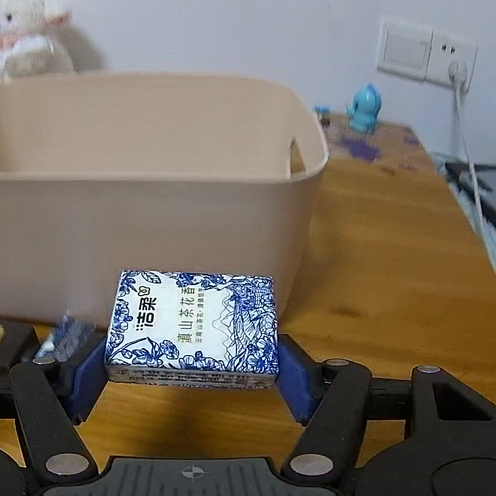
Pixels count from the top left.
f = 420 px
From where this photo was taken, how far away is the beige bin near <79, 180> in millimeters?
179 millimeters, roughly.
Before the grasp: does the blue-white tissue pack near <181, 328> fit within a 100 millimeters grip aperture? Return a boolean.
True
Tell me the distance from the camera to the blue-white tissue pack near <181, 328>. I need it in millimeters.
About 134 millimeters.
